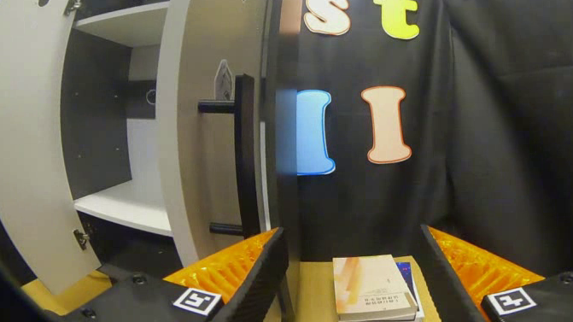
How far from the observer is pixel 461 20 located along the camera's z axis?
75.0cm

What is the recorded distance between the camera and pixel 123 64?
2.211 ft

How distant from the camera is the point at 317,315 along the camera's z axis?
2.012 ft

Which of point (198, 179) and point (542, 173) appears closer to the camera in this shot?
point (198, 179)

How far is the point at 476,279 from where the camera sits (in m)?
0.08

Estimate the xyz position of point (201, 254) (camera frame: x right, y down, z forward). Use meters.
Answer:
(-0.064, 0.078, 0.182)

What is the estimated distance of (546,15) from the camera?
0.36 meters

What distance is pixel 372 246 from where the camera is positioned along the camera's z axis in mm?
956

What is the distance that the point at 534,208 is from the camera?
0.50 m

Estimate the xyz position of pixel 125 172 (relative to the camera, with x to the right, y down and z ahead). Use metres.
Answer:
(-0.510, 0.063, 0.753)

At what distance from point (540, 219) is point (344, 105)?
74.2 centimetres

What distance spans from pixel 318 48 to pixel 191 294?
3.063 feet

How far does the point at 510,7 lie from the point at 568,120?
1.508 ft

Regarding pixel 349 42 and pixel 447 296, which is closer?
pixel 447 296

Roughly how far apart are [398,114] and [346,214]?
17.47 inches

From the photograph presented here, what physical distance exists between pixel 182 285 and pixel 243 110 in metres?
0.12

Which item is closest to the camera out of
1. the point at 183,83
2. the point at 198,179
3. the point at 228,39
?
the point at 183,83

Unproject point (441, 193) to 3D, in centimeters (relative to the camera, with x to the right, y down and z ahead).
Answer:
(57.1, 16.1, 90.3)

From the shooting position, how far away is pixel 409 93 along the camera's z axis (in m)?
0.88

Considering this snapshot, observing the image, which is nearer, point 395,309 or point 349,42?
point 395,309

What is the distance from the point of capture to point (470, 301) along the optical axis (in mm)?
68

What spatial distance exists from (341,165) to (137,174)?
67.3 cm

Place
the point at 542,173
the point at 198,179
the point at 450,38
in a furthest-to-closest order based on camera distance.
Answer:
the point at 450,38 > the point at 542,173 > the point at 198,179
